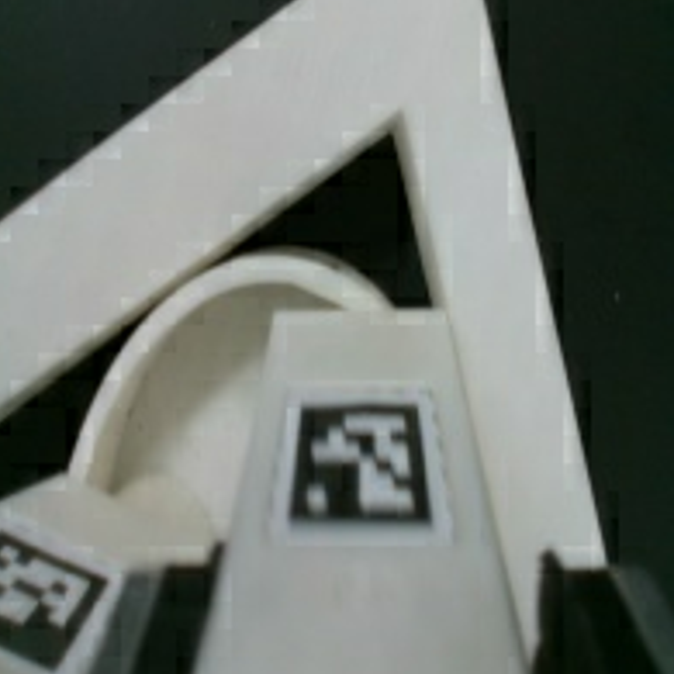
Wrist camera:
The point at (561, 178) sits 14.2 centimeters from the camera.
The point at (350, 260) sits 14.3 centimeters from the camera.
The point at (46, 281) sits 11.7 centimeters from the camera.
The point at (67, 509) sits 9.9 centimeters from the camera.
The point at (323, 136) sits 11.5 centimeters from the camera.
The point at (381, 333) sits 9.5 centimeters from the camera.
